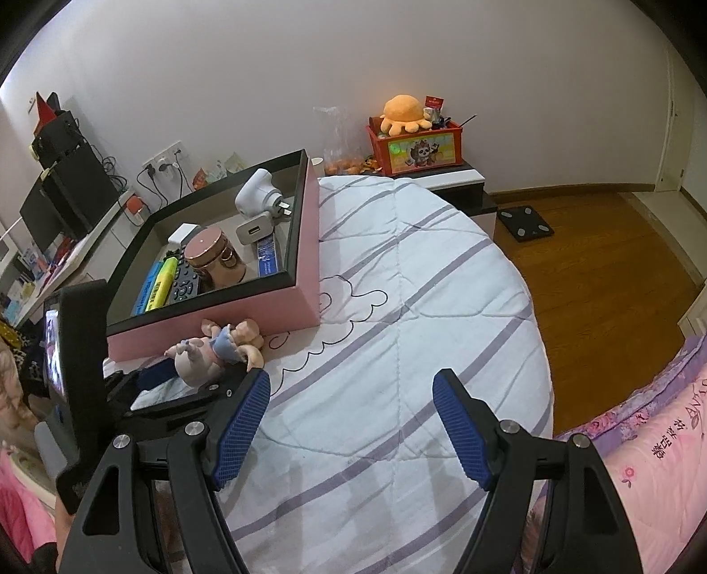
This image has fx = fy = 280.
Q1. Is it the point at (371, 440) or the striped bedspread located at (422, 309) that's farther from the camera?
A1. the striped bedspread located at (422, 309)

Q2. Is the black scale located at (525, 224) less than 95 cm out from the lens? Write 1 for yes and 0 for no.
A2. 0

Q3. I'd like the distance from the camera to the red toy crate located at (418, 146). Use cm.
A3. around 88.4 cm

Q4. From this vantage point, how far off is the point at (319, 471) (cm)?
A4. around 13.6 cm

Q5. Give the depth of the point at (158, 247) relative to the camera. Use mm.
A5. around 369 mm

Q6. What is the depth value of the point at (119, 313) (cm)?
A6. around 26.5 cm

